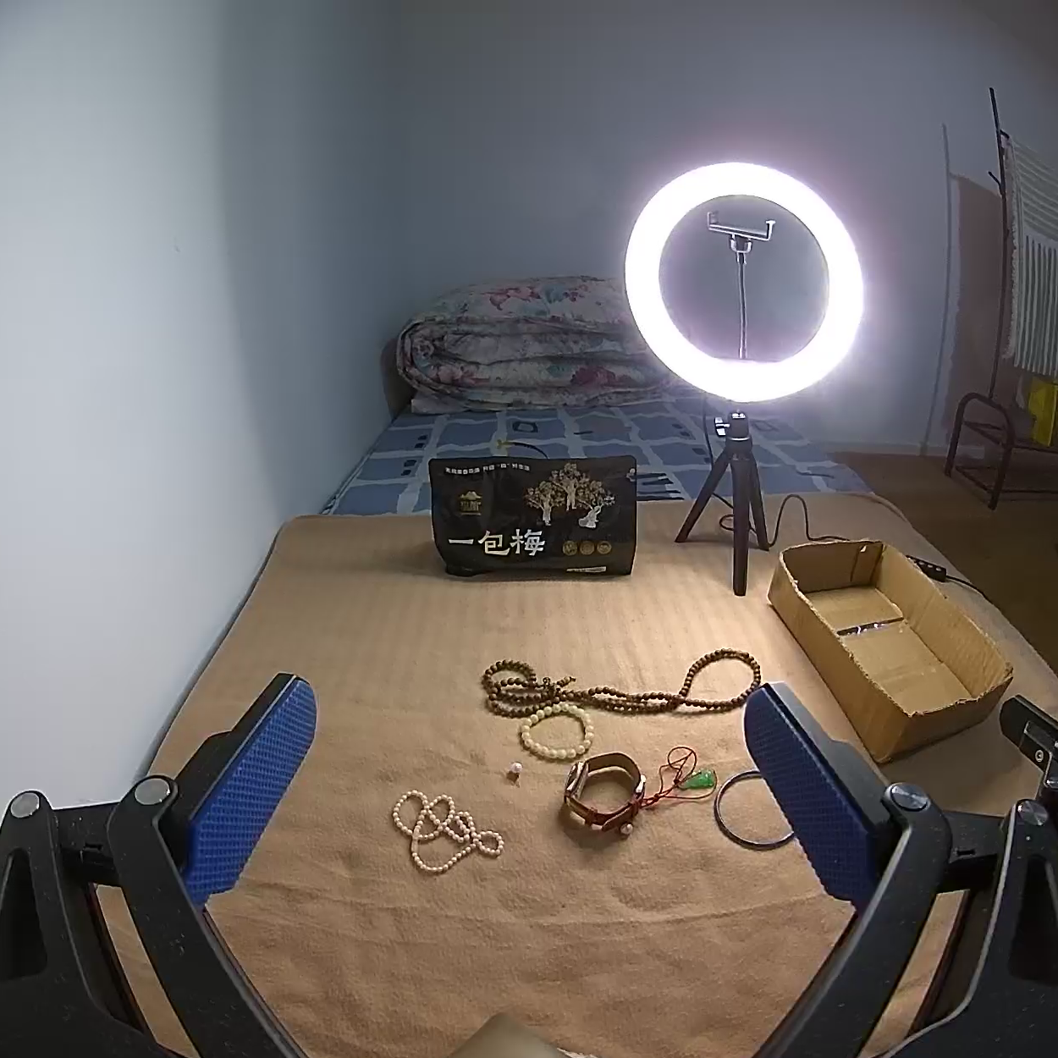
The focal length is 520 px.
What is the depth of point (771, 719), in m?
0.095
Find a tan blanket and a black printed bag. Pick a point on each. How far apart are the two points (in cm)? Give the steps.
Tan blanket: pixel (657, 953), depth ≈ 23.7 cm
Black printed bag: pixel (502, 514), depth ≈ 59.7 cm
Difference in the image plane ≈ 30.2 cm
Depth difference = 59.7 - 23.7 = 36.0 cm
Distance = √(difference in the image plane² + depth difference²) = √(30.2² + 36.0²) = 47.0 cm
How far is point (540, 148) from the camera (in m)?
1.343
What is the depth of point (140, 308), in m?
0.376
